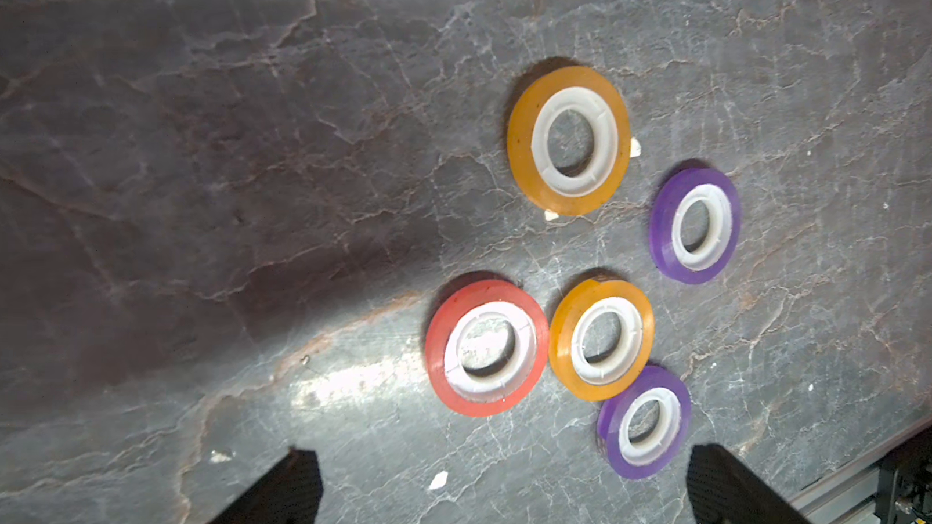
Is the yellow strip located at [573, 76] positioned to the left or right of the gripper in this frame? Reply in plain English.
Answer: The yellow strip located at [573, 76] lies to the gripper's right.
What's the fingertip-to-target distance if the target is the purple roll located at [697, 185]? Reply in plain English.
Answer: The purple roll located at [697, 185] is located 14.9 cm from the end effector's fingertips.
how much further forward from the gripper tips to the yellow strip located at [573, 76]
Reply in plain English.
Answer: For the fingertips to be even with the yellow strip located at [573, 76], the arm must advance 10.0 cm.
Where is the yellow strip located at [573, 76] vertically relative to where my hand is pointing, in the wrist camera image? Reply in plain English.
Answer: In the gripper's frame, the yellow strip located at [573, 76] sits relative to its pointing line, up or down, at 7.4 cm up.
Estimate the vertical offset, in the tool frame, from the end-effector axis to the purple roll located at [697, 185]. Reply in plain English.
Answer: In gripper coordinates, the vertical correction needed to align with the purple roll located at [697, 185] is 2.8 cm up.
